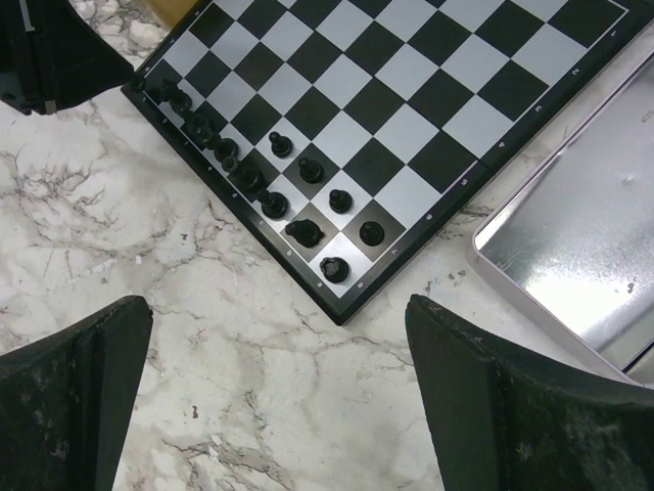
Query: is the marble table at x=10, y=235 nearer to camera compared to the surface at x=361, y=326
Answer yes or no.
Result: no
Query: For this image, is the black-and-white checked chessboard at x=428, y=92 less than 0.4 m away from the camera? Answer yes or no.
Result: yes
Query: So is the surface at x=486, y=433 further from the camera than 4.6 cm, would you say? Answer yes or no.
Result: yes
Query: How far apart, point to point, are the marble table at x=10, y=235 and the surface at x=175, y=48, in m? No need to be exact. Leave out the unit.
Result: 0.24
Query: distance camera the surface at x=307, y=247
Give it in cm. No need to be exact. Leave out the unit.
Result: 31
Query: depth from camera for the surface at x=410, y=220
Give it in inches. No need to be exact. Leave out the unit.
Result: 12
